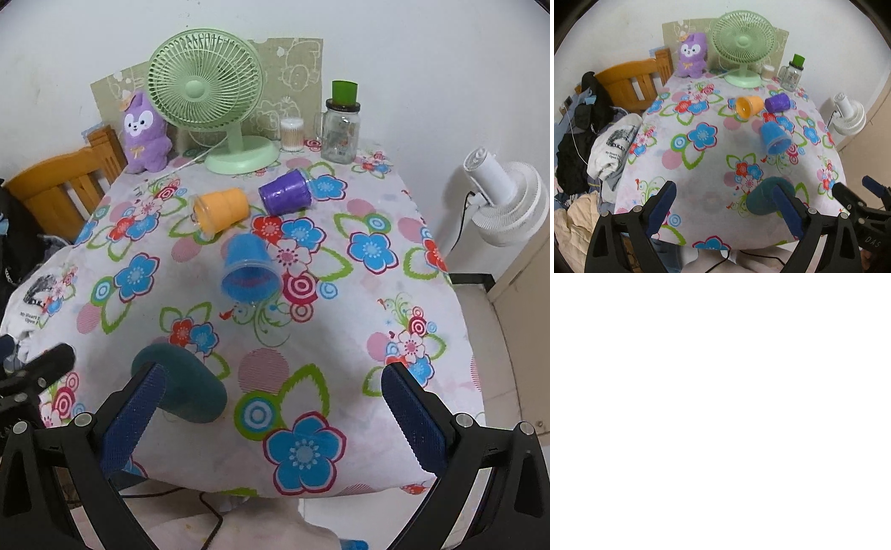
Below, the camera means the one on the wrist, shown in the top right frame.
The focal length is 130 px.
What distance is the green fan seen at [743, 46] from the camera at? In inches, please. I'd say 12.6 inches.
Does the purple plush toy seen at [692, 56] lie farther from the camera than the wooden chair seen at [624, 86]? no
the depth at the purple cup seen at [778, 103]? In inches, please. Around 15.1 inches.
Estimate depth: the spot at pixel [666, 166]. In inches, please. Somewhere near 11.8 inches.
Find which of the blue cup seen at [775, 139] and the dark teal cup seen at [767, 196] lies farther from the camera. Farther: the blue cup
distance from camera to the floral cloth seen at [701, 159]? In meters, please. About 0.315 meters.
